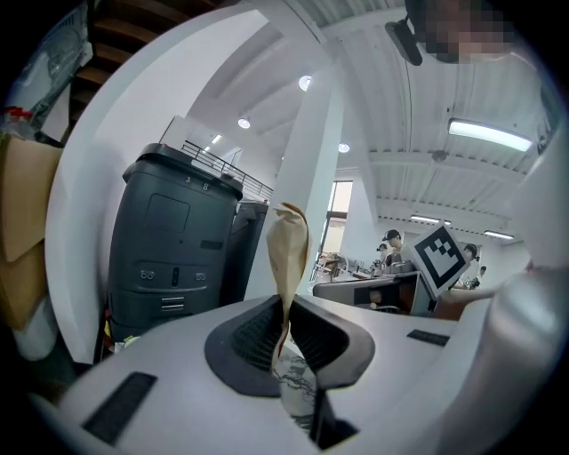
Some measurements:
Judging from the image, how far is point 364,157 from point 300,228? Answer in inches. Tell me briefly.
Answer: Straight-line distance, point 364,157 to point 300,228: 95.4 in.
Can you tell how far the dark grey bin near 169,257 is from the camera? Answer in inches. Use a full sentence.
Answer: Seen from the camera, the dark grey bin near 169,257 lies at a depth of 16.9 in.
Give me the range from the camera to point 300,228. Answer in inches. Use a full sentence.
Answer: Seen from the camera, point 300,228 lies at a depth of 3.7 in.
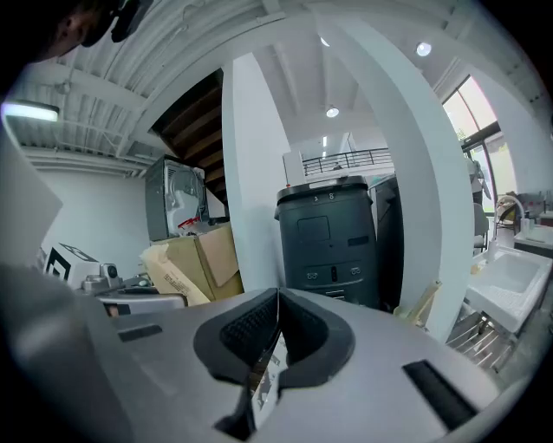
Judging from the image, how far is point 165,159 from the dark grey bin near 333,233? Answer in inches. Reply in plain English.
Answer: Straight-line distance, point 165,159 to the dark grey bin near 333,233: 62.7 in.
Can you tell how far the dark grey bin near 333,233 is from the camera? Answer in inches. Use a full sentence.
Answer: Seen from the camera, the dark grey bin near 333,233 lies at a depth of 24.4 in.
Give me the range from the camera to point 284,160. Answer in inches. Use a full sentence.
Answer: Seen from the camera, point 284,160 lies at a depth of 75.1 in.
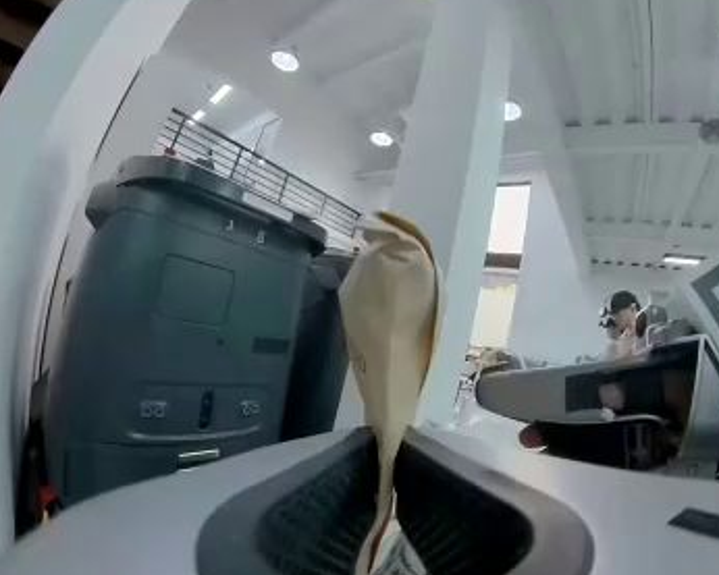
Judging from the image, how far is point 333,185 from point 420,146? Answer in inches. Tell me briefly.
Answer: Straight-line distance, point 333,185 to point 420,146: 244.3 in.
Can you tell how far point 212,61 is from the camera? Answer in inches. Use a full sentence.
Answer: Seen from the camera, point 212,61 lies at a depth of 167.9 in.
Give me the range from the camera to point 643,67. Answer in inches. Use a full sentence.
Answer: Seen from the camera, point 643,67 lies at a depth of 47.1 in.
